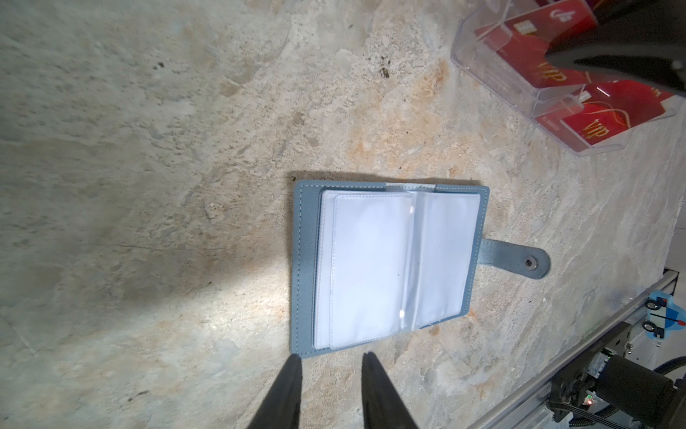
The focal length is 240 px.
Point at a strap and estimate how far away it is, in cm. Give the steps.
Pixel: (525, 261)
Edges: (511, 271), (518, 244)
Size in pixels = √((518 - 511)² + (271 - 244)²) = 28 px
Real size ≈ 2.1 cm
Distance from the camera = focal length · real size / size in pixels = 240 · 2.1 / 28 = 18.0 cm
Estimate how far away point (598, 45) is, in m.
0.121
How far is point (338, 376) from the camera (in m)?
0.172
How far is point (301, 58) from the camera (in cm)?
12.2
